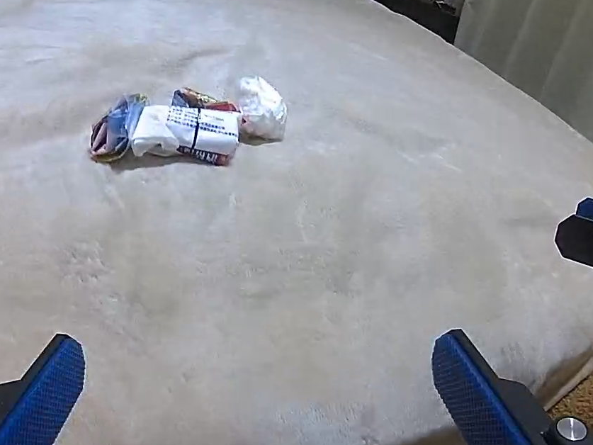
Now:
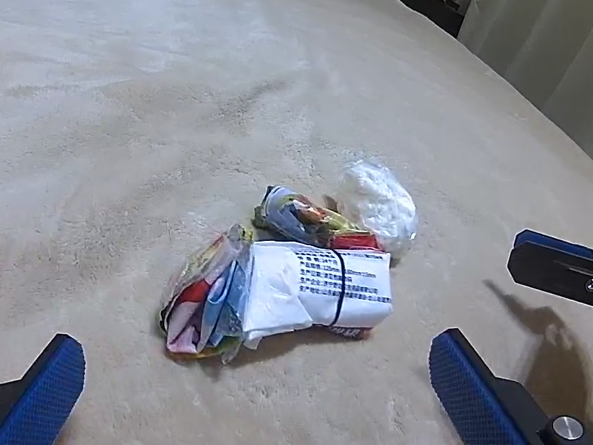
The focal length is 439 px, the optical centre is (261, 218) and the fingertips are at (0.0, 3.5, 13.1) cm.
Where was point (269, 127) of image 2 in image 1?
[199, 74]
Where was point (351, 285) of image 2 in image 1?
[205, 123]
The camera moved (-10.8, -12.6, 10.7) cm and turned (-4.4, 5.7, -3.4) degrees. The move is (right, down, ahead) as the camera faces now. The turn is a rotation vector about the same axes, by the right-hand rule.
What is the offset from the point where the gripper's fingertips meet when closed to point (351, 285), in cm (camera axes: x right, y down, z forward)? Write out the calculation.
In image 1: (205, 123)
Lens distortion: small
Without the rotation = (205, 123) rotated by (4.4, -5.7, 3.4) degrees = (165, 80)
Disparity in y = 80 - 285 = -205 px
Pixels from centre = 80 - 218 = -138 px
Depth = (focal length * move down - pixels from centre * move ahead) / disparity = (439 * (-12.6) - (-138) * 10.7) / (-205) = (-5531.4 - (-1476.6)) / (-205) = -4054.8 / (-205) = 19.8 cm
Right of the camera = (x - centre x) * depth / focal length = (351 - 261) * 19.8 / 439 = 4.1 cm
Down from the camera = (y - centre y) * depth / focal length = (285 - 218) * 19.8 / 439 = 3.0 cm
Offset = (right, down, depth) - fingertips = (4.1, 3.0, 19.8) - (0.0, 3.5, 13.1) = (4.1, -0.5, 6.7) cm
Would the fingertips close on that exact spot? no
